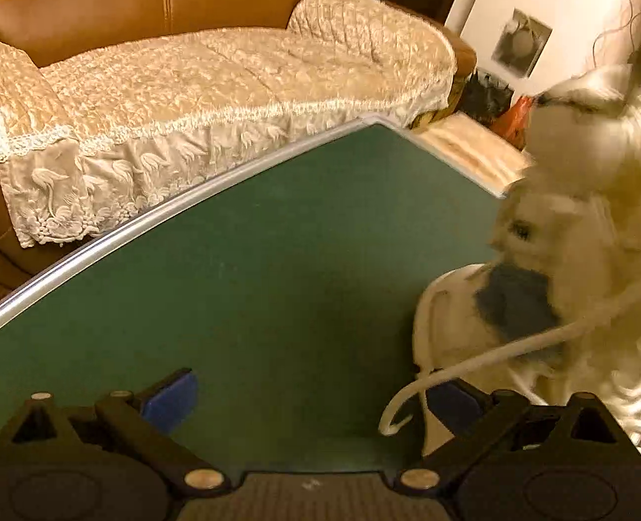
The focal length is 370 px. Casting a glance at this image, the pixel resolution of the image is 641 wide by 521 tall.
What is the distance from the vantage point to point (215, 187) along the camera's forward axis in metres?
0.317

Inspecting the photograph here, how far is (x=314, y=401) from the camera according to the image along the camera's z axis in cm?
21.3

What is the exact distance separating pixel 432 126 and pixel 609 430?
0.603 metres

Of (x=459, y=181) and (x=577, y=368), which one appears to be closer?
(x=577, y=368)

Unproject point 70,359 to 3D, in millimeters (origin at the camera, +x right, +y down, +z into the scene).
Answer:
(-153, 59, 182)

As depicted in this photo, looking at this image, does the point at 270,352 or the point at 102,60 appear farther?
the point at 102,60

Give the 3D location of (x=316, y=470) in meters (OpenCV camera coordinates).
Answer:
(-0.002, 0.118, 0.185)

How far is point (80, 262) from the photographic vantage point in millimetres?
228

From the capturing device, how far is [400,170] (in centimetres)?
41.8

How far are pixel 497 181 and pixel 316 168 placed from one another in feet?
1.036

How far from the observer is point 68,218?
1.511ft

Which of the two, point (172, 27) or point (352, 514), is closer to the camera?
point (352, 514)

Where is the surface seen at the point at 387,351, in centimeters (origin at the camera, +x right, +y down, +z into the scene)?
(4.7, 6.4, 25.0)

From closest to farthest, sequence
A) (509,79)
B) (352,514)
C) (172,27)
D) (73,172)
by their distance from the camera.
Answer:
(352,514) < (73,172) < (172,27) < (509,79)

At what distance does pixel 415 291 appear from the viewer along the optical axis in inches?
11.69

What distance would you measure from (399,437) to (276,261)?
155 millimetres

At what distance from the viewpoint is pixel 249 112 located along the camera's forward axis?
0.666 meters

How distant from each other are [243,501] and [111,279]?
223 mm

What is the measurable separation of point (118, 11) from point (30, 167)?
0.685 meters

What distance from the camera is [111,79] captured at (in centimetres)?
60.6

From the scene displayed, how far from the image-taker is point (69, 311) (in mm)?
202

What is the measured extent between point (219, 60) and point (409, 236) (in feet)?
2.279

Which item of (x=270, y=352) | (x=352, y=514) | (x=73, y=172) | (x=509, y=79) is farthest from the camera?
(x=509, y=79)
